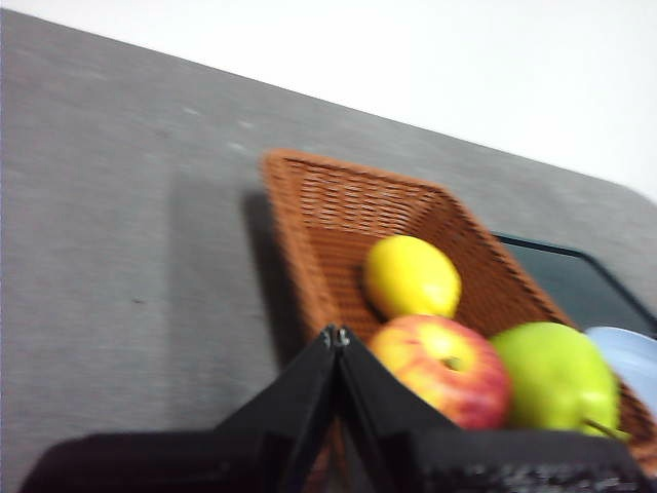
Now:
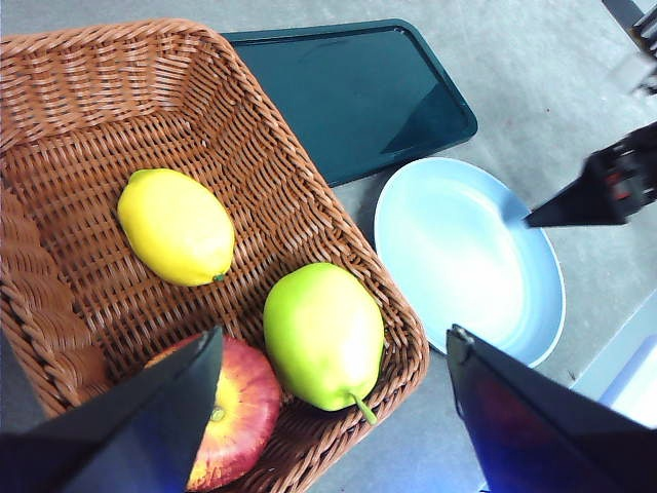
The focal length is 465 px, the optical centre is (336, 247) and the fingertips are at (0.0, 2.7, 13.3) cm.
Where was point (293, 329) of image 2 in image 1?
[521, 349]
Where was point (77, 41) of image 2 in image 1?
[359, 170]
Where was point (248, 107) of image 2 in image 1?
[474, 238]
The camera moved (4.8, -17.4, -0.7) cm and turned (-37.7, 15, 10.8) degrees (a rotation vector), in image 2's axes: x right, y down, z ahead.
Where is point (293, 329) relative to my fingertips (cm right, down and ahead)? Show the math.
Match in image 1: (521, 349)
Lens distortion: small
Without the rotation = (521, 349) rotated by (37.7, -15, -10.8) degrees = (384, 3)
Shift in y = 3 - 329 = -326 px
Pixels from centre = 3 - 247 = -244 px
Depth = (focal length × move down - pixels from centre × move ahead) / shift = (465 × (-17.4) - (-244) × (-0.7)) / (-326) = (-8091 - 170.8) / (-326) = -8261.8 / (-326) = 25.3 cm
Right of the camera = (x - centre x) × depth / focal length = (293 - 336) × 25.3 / 465 = -2.3 cm
Down from the camera = (y - centre y) × depth / focal length = (329 - 247) × 25.3 / 465 = 4.5 cm
From the fingertips = (right, down, depth) - fingertips = (-2.3, 4.5, 25.3) - (0.0, 2.7, 13.3) = (-2.3, 1.8, 12.0) cm
Between the fingers? no
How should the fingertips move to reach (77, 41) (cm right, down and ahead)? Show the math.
Match in image 1: (359, 170)
Lens distortion: small
Without the rotation = (359, 170) rotated by (37.7, -15, -10.8) degrees = (150, -255)
Shift in y = -255 - 41 = -296 px
Pixels from centre = -255 - 247 = -502 px
Depth = (focal length × move down - pixels from centre × move ahead) / shift = (465 × (-17.4) - (-502) × (-0.7)) / (-296) = (-8091 - 351.4) / (-296) = -8442.4 / (-296) = 28.5 cm
Right of the camera = (x - centre x) × depth / focal length = (77 - 336) × 28.5 / 465 = -15.9 cm
Down from the camera = (y - centre y) × depth / focal length = (41 - 247) × 28.5 / 465 = -12.6 cm
From the fingertips = (right, down, depth) - fingertips = (-15.9, -12.6, 28.5) - (0.0, 2.7, 13.3) = (-15.9, -15.3, 15.2) cm
Between the fingers? no
